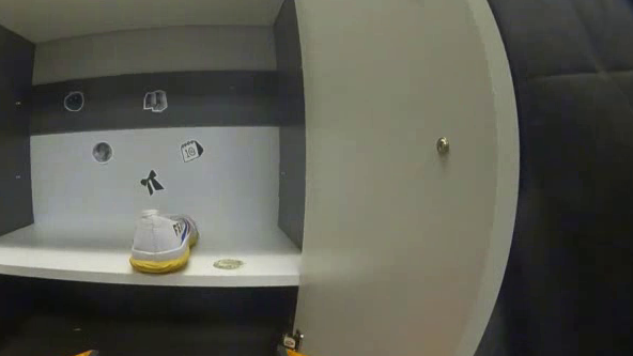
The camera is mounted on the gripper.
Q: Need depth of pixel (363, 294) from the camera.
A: 23.2 cm
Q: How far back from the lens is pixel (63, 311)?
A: 47.4 cm
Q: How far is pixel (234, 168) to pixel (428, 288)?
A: 48.3 cm
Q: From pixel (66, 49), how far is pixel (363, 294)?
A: 67.1 cm
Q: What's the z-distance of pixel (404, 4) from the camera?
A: 17.0 cm
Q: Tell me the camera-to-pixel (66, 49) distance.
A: 48.4 cm
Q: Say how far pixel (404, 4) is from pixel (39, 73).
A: 65.2 cm
